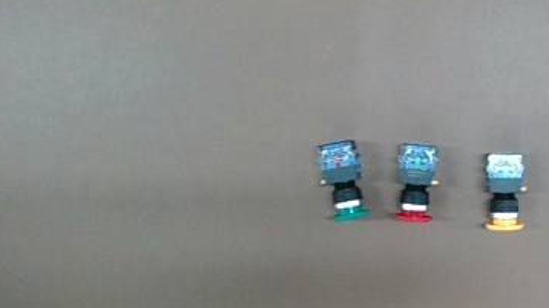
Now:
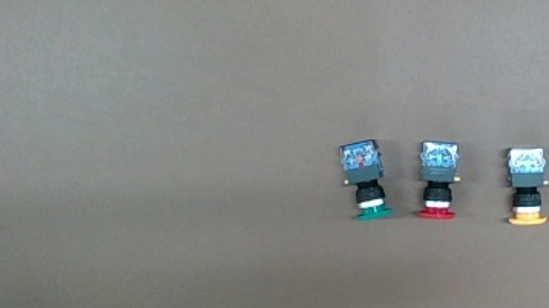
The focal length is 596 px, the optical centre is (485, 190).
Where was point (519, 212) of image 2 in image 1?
[496, 217]
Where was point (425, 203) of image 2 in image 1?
[402, 205]
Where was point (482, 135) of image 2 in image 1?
[461, 139]
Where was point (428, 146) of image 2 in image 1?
[406, 148]
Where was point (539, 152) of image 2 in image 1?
[517, 158]
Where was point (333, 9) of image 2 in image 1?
[315, 9]
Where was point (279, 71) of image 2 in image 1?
[260, 69]
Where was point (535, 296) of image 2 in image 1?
[511, 303]
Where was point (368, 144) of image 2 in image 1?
[346, 145]
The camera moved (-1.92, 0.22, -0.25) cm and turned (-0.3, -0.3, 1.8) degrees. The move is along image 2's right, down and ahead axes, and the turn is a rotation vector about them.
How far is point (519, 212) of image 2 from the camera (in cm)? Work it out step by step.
Same point in image 1: (496, 217)
Lens distortion: small
Corrected for the turn = (496, 217) rotated by (0.3, 0.3, -1.8) degrees = (500, 213)
Disparity in x = 500 − 519 = -19 px
Pixels from centre = 500 − 485 = 15 px
Depth = (focal length × move right − pixels from centre × move ahead) ÷ disparity = (596 × (-1.92) − 15 × (-0.25)) ÷ (-19) = (-1144.32 − (-3.75)) ÷ (-19) = -1140.57 ÷ (-19) = 60.0 cm
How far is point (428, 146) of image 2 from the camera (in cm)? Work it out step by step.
Same point in image 1: (406, 148)
Lens distortion: small
Corrected for the turn = (406, 148) rotated by (0.3, 0.3, -1.8) degrees = (408, 147)
Disparity in x = 408 − 428 = -20 px
Pixels from centre = 408 − 485 = -77 px
Depth = (focal length × move right − pixels from centre × move ahead) ÷ disparity = (596 × (-1.92) − (-77) × (-0.25)) ÷ (-20) = (-1144.32 − 19.25) ÷ (-20) = -1163.57 ÷ (-20) = 58.2 cm
